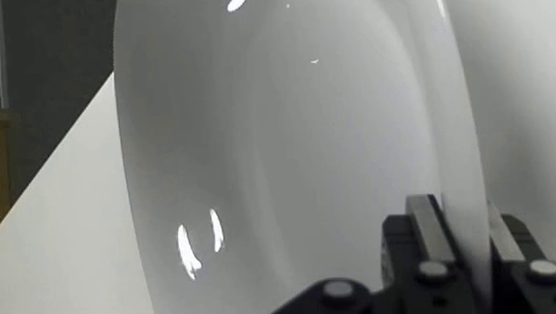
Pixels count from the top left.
### Using depth, how far is the white plate at (304,109) from the point at (241,28)? A rough figure will do. Use a full sentence.
The distance separating the white plate at (304,109) and the point at (241,28) is roughly 47mm.

### Which would the camera see as farther away: the white plate at (304,109) or the point at (61,125)? Use a full sentence.
Of the white plate at (304,109) and the point at (61,125), the camera is farther from the point at (61,125).

### Of the point at (459,118) and the point at (246,42), which lies nearer to the camera? Use a full sentence.
Comparing the point at (459,118) and the point at (246,42), the smaller distance from the camera belongs to the point at (459,118).

### What's the range from the camera to the point at (110,271)? A rough figure will do. Use a full sentence.
Looking through the camera, the point at (110,271) is about 561mm away.

### Tell me how far into the scene the point at (160,102) sits, measured from the camera. A rough figure will do. Use a full sentence.
The estimated depth of the point at (160,102) from the camera is 310mm.

### Could you estimate how far the point at (210,174) is from the camera? A rough figure will do. Use a full sentence.
The estimated depth of the point at (210,174) from the camera is 309mm.

